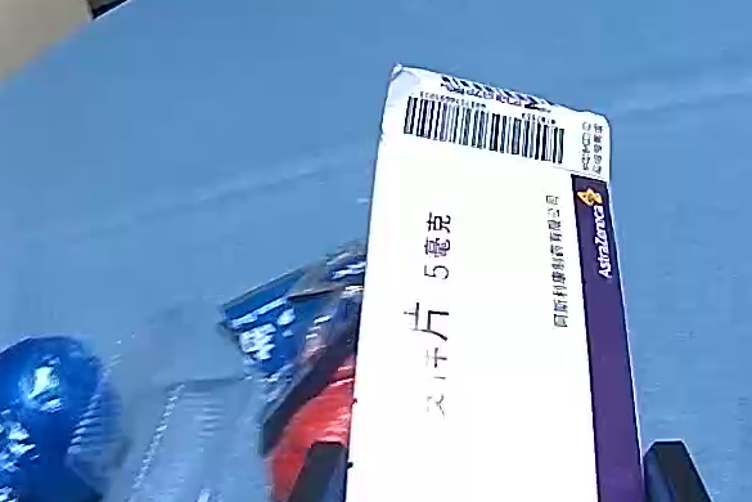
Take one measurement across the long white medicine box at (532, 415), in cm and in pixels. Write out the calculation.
True size ≈ 4.4 cm
Edge pixels: (353, 409), (637, 420)
Size in pixels = √((637 − 353)² + (420 − 409)²) = 284 px
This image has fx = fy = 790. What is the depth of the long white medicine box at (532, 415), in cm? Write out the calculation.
Distance = focal length × true size / size in pixels = 790 × 4.4 / 284 = 12.2 cm
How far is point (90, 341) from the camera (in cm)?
38.6
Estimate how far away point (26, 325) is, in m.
0.409
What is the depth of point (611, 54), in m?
0.463
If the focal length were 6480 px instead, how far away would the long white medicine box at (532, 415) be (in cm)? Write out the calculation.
Distance = focal length × true size / size in pixels = 6480 × 4.4 / 284 = 100.4 cm
